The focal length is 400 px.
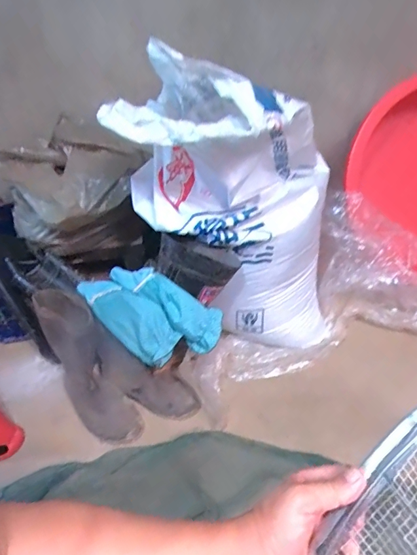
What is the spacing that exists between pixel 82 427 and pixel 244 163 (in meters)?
0.66

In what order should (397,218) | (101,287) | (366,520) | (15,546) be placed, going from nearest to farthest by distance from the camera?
(15,546) → (366,520) → (101,287) → (397,218)

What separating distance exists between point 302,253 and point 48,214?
595 millimetres

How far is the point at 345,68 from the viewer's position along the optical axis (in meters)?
1.15

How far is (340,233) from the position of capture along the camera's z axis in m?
1.03

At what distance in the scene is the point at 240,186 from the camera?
0.78 meters

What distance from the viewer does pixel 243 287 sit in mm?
890

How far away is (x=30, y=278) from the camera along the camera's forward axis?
3.297ft

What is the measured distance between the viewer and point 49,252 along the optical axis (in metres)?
1.03

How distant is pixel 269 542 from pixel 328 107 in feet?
3.92

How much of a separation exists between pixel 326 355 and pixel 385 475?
0.68m

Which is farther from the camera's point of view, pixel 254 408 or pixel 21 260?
pixel 21 260

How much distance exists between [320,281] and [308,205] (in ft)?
0.94

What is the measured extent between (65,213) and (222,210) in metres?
0.37

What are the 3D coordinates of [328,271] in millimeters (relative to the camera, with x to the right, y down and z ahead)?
(311, -16, 1029)

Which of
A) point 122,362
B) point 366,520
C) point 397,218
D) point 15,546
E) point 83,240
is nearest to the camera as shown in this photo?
point 15,546

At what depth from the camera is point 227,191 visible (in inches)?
30.31

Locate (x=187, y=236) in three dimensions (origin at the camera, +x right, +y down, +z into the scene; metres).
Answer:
(-0.042, -0.082, 0.796)

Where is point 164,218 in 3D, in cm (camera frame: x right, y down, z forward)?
(-9.1, -12.2, 83.1)

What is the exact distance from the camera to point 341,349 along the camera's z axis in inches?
39.35

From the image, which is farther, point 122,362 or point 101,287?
point 122,362

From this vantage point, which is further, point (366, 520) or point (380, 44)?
point (380, 44)

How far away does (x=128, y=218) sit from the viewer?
1019mm
